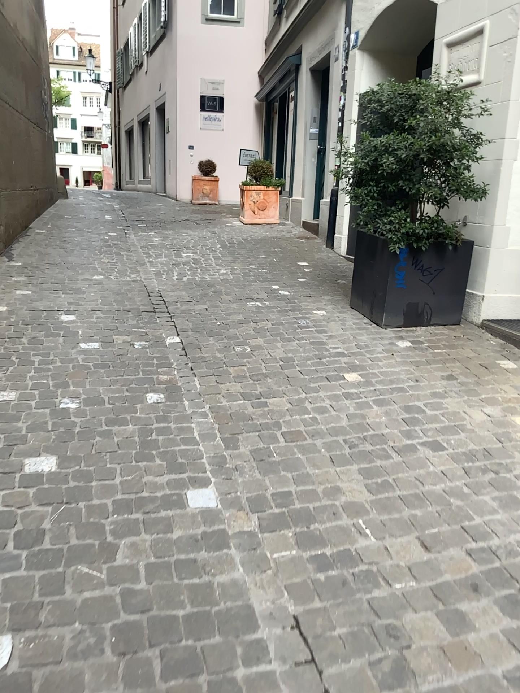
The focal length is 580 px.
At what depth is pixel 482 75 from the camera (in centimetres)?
396

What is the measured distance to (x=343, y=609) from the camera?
169 cm

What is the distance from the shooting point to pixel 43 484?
2.12m

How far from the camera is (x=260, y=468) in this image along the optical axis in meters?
2.35

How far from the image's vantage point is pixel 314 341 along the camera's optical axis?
12.2 ft

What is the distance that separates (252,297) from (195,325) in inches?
33.1

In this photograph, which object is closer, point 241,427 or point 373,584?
point 373,584

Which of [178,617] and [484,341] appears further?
[484,341]

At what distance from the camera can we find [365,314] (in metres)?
4.15

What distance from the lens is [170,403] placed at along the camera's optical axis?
2.85m

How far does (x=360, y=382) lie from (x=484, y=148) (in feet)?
6.52

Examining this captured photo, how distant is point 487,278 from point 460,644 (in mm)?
2973

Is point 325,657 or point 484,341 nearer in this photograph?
point 325,657

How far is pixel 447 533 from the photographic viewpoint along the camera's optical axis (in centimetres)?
200

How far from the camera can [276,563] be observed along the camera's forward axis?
1.85m

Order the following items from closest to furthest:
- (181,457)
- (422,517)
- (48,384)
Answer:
(422,517) → (181,457) → (48,384)

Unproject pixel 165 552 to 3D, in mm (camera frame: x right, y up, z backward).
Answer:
(-302, -688, -1854)

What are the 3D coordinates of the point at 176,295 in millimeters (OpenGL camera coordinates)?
(-674, 356, -4680)

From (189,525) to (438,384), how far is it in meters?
1.70

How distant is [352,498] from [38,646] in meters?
1.17

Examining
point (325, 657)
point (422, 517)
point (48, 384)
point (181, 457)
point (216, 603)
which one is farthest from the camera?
point (48, 384)

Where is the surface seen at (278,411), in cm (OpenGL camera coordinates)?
(10, -35, -281)

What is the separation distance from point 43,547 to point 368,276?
115 inches
